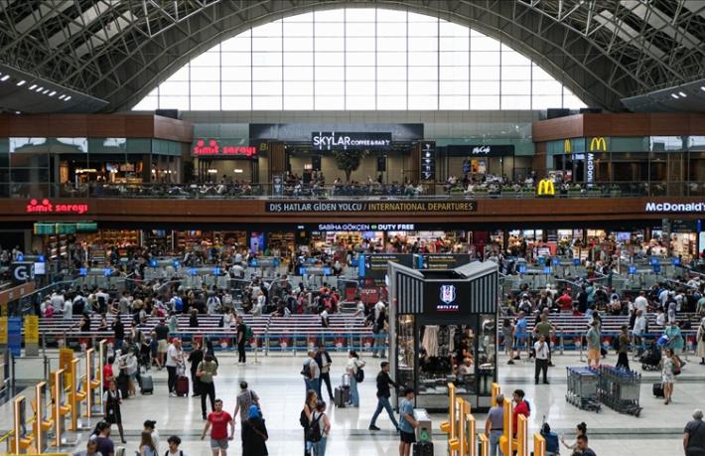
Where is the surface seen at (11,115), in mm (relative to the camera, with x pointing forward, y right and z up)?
(50719, -16903, 5560)

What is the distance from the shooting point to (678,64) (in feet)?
160

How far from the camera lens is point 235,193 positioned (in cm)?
4875

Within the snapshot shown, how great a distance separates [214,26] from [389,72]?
10.3m

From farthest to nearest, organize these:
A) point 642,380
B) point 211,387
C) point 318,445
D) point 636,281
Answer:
point 636,281 → point 642,380 → point 211,387 → point 318,445

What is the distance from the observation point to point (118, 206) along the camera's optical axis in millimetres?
48719

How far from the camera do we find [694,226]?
4853cm

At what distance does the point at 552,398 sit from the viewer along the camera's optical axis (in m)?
21.5

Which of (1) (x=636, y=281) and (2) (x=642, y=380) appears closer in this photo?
(2) (x=642, y=380)

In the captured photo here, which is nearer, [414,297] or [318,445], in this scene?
[318,445]

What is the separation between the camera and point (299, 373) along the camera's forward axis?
965 inches

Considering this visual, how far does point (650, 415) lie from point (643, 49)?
3300 cm

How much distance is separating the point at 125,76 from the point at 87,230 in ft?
43.8

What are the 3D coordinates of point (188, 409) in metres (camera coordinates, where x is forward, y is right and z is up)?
(20.66, -3.32, -3.67)

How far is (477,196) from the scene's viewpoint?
160ft

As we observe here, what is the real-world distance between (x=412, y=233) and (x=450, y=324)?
3242cm

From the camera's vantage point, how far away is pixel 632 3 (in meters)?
47.5

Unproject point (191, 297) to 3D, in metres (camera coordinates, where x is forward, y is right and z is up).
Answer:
(32.22, -5.08, -2.19)

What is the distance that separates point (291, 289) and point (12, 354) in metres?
14.8

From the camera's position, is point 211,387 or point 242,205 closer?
point 211,387

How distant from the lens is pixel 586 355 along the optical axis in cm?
2689

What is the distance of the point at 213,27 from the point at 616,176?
78.0ft

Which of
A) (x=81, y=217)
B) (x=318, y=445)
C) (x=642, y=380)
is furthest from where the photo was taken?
(x=81, y=217)
